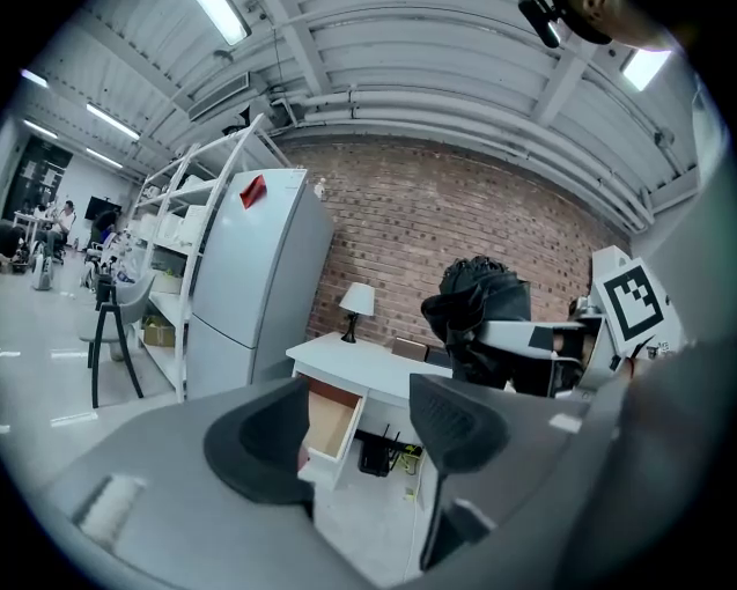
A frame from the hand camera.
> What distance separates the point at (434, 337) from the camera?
113.9 centimeters
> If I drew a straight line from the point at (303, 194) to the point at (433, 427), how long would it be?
91.8 centimeters
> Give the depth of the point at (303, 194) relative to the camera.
73.2 centimeters
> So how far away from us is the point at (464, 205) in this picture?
117.8 centimeters
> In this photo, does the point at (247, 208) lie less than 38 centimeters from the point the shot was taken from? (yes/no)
no
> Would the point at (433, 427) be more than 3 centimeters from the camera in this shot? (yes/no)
yes
